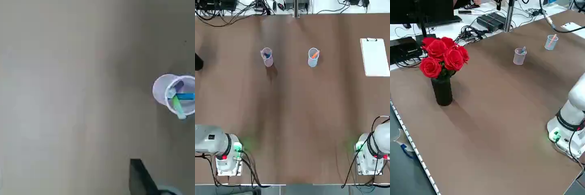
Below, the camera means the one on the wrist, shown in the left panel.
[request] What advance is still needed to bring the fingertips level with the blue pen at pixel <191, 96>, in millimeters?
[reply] 355 mm or so.
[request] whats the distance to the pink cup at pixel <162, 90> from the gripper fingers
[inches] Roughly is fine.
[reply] Estimated at 17 in.
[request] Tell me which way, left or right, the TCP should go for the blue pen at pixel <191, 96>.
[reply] Right for the blue pen at pixel <191, 96>.
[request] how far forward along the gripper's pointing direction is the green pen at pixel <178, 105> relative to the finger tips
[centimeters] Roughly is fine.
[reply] Close to 35 cm.
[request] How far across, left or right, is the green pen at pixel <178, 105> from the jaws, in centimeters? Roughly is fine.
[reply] Approximately 23 cm right.
